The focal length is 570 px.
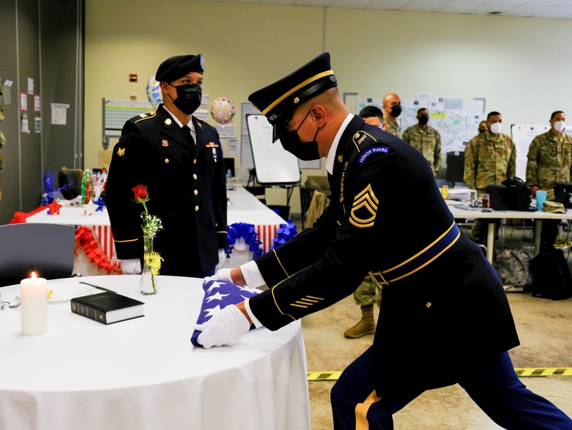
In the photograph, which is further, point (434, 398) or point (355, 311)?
point (355, 311)

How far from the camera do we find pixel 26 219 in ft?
12.0

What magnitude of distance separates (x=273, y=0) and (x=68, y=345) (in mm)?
8255

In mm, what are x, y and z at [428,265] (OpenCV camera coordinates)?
(367, 131, 1476)

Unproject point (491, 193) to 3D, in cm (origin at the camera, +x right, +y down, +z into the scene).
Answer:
(182, -19, 508)

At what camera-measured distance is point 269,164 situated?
7.46 metres

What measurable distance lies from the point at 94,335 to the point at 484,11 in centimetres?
942

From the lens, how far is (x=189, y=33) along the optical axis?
349 inches

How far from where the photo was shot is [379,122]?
12.7ft

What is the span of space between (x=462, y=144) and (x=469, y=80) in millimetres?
1069

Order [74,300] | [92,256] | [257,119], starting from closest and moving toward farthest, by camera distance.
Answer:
[74,300], [92,256], [257,119]

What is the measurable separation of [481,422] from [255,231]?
5.65 ft

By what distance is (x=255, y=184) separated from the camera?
8314mm

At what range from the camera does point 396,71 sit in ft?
31.0

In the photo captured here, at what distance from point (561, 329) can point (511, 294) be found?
1.01 metres

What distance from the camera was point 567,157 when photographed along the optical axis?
7700 millimetres

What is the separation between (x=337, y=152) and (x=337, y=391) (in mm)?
664

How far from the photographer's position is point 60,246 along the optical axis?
7.52 feet

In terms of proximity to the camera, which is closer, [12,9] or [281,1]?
[12,9]

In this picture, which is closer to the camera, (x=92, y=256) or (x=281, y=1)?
(x=92, y=256)

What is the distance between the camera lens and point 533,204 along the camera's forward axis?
5.51 meters

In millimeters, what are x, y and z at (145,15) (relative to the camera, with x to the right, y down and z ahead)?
(-2156, -3064, 8710)

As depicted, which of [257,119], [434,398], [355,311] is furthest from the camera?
[257,119]
